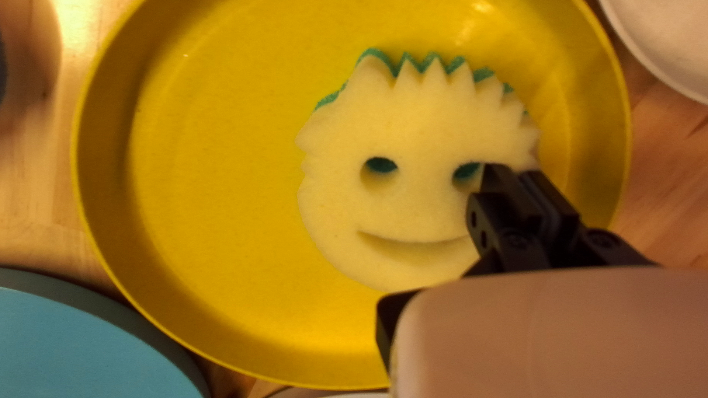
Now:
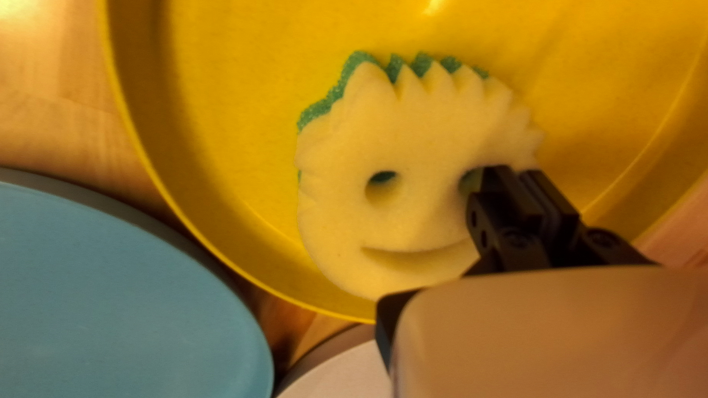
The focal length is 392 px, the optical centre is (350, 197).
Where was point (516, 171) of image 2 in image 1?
on the gripper
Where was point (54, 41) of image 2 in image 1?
[48, 190]
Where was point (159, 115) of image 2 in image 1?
[114, 243]
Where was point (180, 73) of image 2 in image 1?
[132, 212]
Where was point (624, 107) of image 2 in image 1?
hidden
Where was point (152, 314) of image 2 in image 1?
[124, 371]
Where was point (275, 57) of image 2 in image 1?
[199, 200]
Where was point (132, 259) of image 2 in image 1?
[107, 330]
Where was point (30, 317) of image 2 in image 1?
[33, 368]
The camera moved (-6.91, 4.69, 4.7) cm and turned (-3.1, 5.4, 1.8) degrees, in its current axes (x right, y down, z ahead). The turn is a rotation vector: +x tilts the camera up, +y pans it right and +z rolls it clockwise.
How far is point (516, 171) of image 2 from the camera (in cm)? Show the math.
Match in image 1: it moves with the camera, so can't triangulate
Estimated depth ≈ 14.5 cm
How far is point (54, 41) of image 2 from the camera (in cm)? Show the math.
Match in image 1: (48, 190)
Lens distortion: small
Corrected for the turn = (48, 190) rotated by (3.1, -5.4, -1.8) degrees = (-17, 178)
Disparity in y = 178 - 41 = 137 px
Pixels from centre = 178 - 197 = -19 px
Depth = (focal length × move down - pixels from centre × move ahead) / disparity = (392 × 4.69 - (-19) × 4.7) / 137 = (1838.48 - (-89.3)) / 137 = 1927.78 / 137 = 14.1 cm
